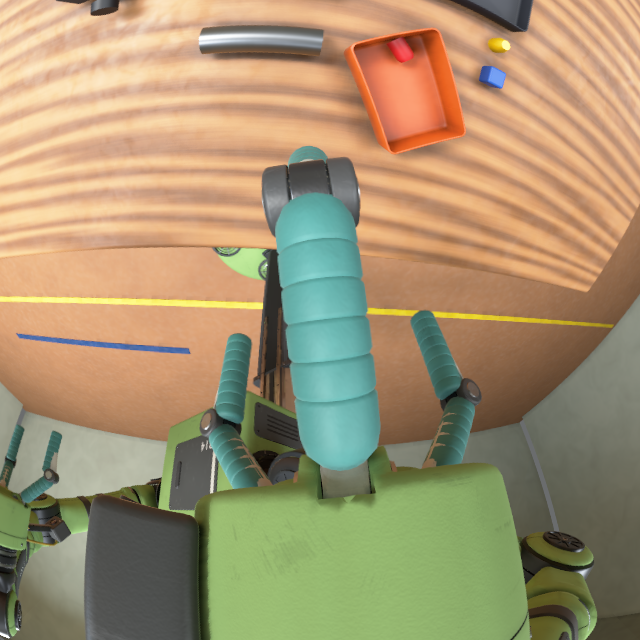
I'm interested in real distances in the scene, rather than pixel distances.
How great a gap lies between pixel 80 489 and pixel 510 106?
504.5 centimetres

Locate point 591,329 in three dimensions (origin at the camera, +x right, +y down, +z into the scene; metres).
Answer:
(3.229, 0.113, 2.336)

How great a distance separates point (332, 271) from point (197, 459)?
485 mm

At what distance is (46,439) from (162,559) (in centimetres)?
542.0

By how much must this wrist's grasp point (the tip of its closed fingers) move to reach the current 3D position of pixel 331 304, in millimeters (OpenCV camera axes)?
(-1, 13, -91)

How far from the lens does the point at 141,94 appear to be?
266 millimetres

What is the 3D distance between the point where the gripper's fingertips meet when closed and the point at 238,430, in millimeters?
78

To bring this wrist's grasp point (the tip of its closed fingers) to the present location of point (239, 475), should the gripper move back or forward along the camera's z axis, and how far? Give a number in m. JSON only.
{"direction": "back", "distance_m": 0.041}

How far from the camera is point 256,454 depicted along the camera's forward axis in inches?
14.67

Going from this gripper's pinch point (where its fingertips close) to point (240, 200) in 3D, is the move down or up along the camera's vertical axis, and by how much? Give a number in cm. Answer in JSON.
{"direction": "up", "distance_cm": 17.5}

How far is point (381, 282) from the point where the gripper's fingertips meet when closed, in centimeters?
159.3

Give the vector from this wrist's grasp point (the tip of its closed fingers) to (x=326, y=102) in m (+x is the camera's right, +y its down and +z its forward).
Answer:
(0.007, -0.286, 0.188)

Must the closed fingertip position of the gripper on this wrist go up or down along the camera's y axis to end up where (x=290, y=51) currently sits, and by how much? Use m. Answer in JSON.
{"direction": "up", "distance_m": 0.313}

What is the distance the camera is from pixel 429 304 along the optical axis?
6.014 feet

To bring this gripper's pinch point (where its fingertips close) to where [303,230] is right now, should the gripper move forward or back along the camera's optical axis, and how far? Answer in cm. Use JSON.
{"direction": "back", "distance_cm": 9.1}

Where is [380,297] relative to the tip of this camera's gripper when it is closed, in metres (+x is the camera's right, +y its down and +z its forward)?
(0.373, -0.124, 1.624)

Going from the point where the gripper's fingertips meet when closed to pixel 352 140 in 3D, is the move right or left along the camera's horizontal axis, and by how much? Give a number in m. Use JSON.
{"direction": "right", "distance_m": 0.045}

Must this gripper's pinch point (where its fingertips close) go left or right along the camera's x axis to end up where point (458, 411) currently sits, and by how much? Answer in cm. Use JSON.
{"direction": "right", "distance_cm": 5.4}

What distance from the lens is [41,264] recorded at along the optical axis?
4.140 feet

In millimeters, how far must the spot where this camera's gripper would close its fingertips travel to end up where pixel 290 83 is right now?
348
